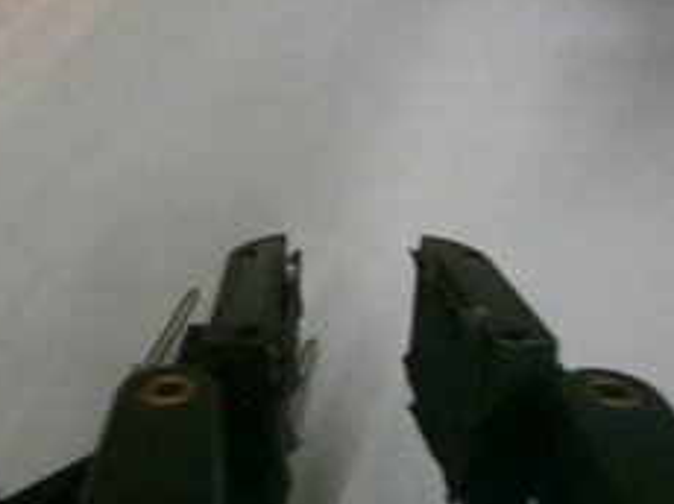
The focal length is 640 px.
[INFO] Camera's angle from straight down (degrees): 33
